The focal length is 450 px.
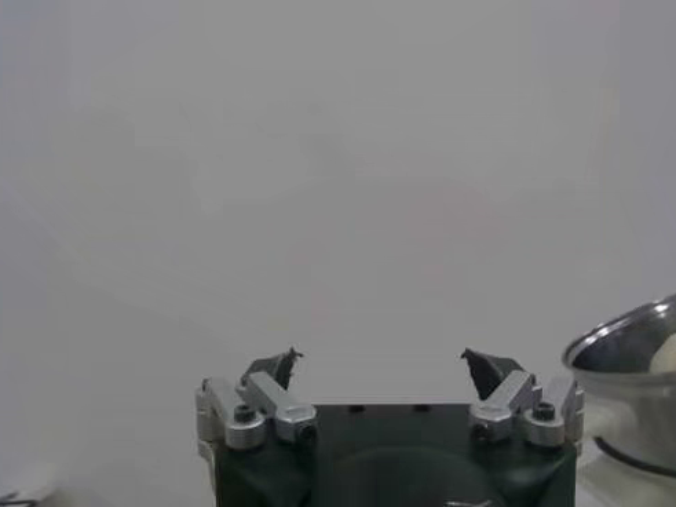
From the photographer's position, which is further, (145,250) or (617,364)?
(145,250)

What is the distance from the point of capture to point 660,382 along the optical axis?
289mm

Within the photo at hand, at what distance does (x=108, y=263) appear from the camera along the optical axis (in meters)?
0.67

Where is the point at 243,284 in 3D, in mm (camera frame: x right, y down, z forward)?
(-137, 45, 664)

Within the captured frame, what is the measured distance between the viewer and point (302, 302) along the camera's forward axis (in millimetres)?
660

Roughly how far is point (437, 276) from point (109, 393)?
50.2cm

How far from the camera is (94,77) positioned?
67.9 cm

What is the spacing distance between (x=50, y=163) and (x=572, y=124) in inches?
30.67

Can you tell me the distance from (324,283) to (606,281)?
16.46 inches

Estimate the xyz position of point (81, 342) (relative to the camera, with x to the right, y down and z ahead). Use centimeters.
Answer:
(-37.0, 12.8, 66.7)

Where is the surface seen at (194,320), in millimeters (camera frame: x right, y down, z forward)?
(-206, 96, 663)

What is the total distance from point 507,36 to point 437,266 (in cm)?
36.6

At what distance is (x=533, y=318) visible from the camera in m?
0.65

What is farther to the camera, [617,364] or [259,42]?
[259,42]

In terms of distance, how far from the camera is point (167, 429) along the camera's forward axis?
656 millimetres

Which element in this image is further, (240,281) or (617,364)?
(240,281)

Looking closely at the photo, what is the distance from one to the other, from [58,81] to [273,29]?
32.6 centimetres

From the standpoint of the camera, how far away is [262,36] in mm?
674

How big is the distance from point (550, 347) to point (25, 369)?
763 mm

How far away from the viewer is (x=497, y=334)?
0.65 meters

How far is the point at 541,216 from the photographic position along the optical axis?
0.66 m
